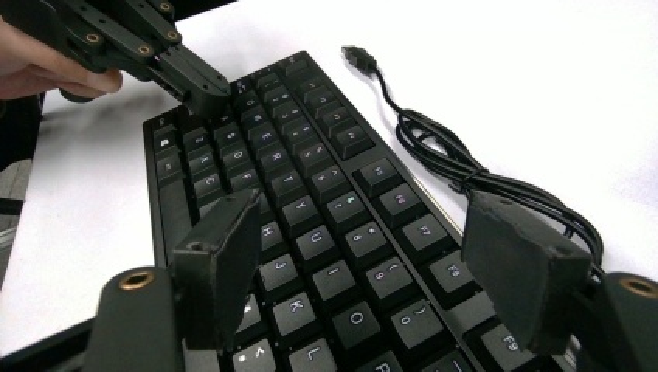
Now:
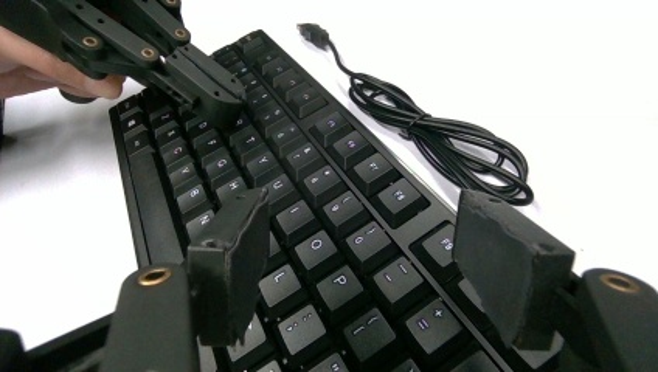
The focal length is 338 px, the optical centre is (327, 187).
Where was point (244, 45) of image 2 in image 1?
[286, 67]
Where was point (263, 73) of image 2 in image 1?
[305, 102]
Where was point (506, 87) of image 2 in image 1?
[575, 143]
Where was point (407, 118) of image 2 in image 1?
[462, 171]
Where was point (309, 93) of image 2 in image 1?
[355, 132]
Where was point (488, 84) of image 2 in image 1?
[553, 137]
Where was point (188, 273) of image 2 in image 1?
on the gripper
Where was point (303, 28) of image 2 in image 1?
[349, 52]
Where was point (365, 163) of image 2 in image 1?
[415, 225]
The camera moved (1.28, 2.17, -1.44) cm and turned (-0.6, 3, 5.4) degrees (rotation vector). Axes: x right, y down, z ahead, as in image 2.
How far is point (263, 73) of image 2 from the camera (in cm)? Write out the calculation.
In image 1: (305, 102)
Lens distortion: small
With the camera's turn undone = (305, 102) rotated by (0.6, -3, -5.4) degrees = (279, 101)
Disparity in y = 101 - 73 = 28 px
Pixels from centre = 101 - 187 = -86 px
Depth = (focal length · move down - pixels from centre · move ahead) / disparity = (338 · 2.17 - (-86) · (-1.44)) / 28 = (733.46 - 123.84) / 28 = 609.62 / 28 = 21.8 cm
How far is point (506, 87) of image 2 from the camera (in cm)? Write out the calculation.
In image 1: (575, 143)
Lens distortion: small
With the camera's turn undone = (575, 143) rotated by (0.6, -3, -5.4) degrees = (544, 119)
Disparity in x = 544 - 506 = 38 px
Pixels from centre = 544 - 327 = 217 px
Depth = (focal length · move right - pixels from centre · move ahead) / disparity = (338 · 1.28 - 217 · (-1.44)) / 38 = (432.64 - (-312.48)) / 38 = 745.12 / 38 = 19.6 cm
